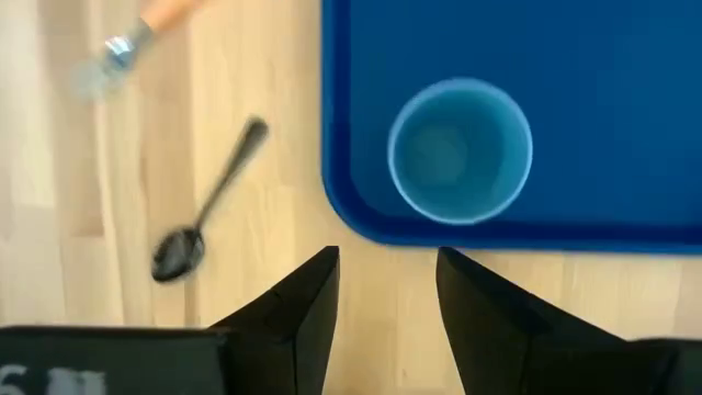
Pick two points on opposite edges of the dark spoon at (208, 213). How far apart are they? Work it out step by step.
True size ~ 17.6 cm
Opposite edges: (159, 281), (268, 130)
Size in the image = sqrt((268 - 159)**2 + (281 - 130)**2) = 186 px
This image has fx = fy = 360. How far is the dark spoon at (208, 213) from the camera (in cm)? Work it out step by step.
Depth = focal length * true size / size in the image = 360 * 17.6 / 186 = 34.1 cm
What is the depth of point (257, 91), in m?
0.31
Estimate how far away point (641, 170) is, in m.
0.30
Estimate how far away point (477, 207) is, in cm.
22.9
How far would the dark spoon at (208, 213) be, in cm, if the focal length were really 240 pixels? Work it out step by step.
Depth = focal length * true size / size in the image = 240 * 17.6 / 186 = 22.7 cm
